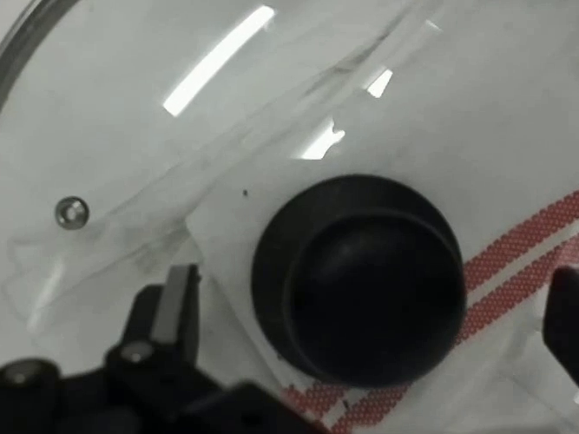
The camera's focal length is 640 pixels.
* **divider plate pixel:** Not found
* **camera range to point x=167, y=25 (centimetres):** 21
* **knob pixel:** x=374, y=294
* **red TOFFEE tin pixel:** No red TOFFEE tin in this image
